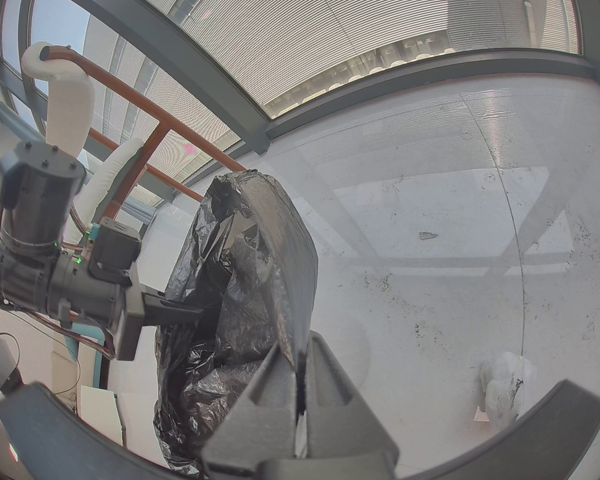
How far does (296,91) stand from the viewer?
0.685 metres

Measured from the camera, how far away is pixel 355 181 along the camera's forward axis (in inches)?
17.98

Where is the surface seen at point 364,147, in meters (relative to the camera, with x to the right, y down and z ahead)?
(0.181, -0.258, 0.485)

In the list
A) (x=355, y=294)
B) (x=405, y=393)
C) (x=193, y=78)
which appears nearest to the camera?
(x=405, y=393)

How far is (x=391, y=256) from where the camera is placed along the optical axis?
1.098 feet

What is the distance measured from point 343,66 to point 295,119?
28.7 centimetres

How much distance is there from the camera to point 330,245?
0.426 m

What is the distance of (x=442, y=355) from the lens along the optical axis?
8.61 inches

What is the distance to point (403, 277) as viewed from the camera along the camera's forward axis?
305mm

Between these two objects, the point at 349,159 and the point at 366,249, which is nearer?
the point at 366,249

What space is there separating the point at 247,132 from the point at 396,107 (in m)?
0.595

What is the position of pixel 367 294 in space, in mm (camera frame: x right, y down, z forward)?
(124, 101, 332)

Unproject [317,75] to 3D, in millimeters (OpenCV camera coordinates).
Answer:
(66, -641, 598)

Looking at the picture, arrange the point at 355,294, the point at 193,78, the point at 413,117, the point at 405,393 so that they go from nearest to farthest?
the point at 405,393
the point at 355,294
the point at 413,117
the point at 193,78

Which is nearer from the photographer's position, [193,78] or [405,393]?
[405,393]

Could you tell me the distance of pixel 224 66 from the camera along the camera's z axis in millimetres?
607

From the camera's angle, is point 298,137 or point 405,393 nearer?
point 405,393

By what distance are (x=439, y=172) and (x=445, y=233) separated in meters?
0.141

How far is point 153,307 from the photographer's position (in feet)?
0.461

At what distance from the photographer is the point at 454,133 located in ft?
1.103

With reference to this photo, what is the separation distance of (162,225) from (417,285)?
200.9 cm

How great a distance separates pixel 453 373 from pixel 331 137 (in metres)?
0.684

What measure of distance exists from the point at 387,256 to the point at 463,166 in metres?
0.253
